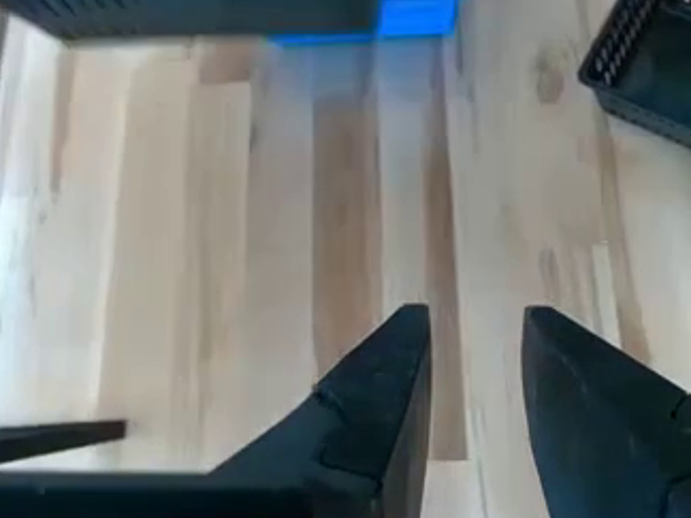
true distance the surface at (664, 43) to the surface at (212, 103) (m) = 0.30
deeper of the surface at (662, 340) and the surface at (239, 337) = surface at (239, 337)
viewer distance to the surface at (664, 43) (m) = 0.40
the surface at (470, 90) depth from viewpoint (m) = 0.43
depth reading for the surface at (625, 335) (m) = 0.37
